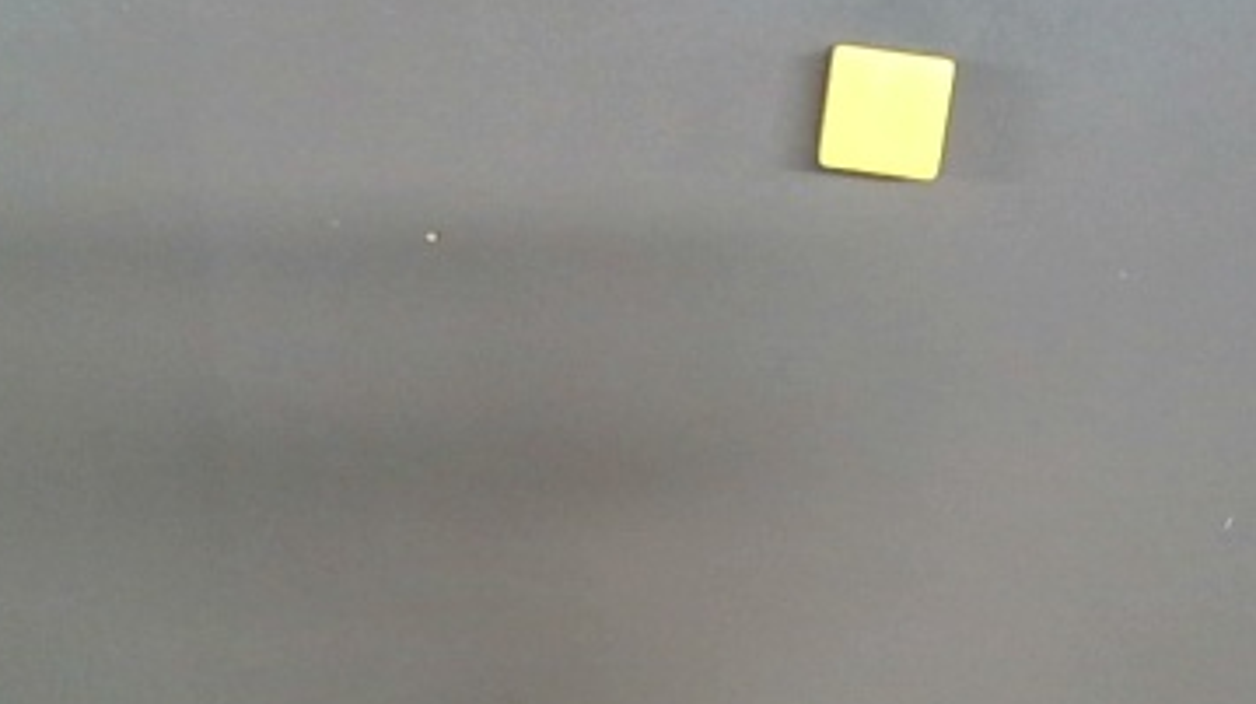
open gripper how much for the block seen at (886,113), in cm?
5.3

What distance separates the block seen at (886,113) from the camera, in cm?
55.9

